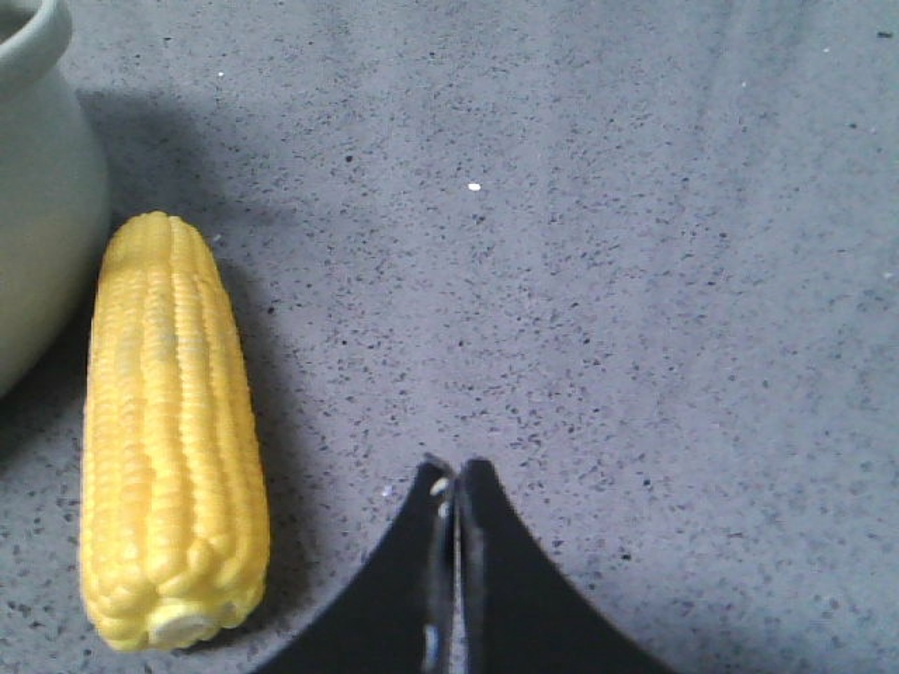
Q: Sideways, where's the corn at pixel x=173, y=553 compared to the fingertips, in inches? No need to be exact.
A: Around 3 inches to the left.
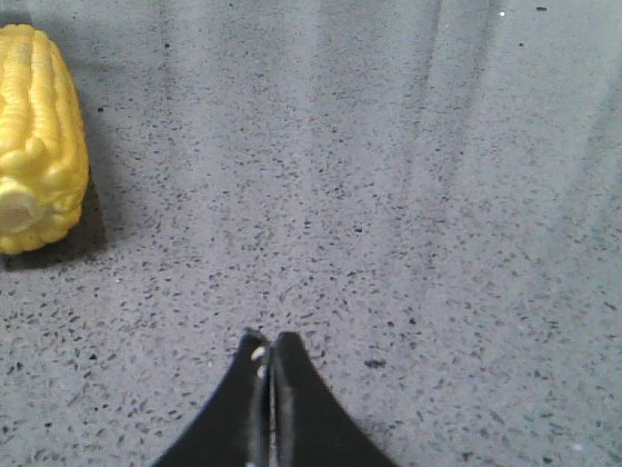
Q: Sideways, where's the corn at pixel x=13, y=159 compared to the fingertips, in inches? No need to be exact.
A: Around 3 inches to the left.
